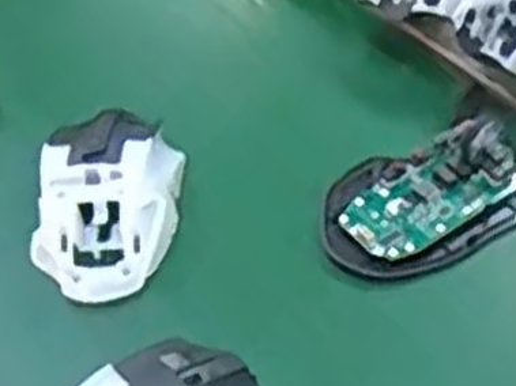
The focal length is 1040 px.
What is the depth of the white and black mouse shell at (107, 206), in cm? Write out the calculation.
Edges: (107, 108), (107, 303)
Physical size: about 9.6 cm
Apparent size = 303 - 108 = 195 px
Depth = focal length * physical size / apparent size = 1040 * 9.6 / 195 = 51.2 cm
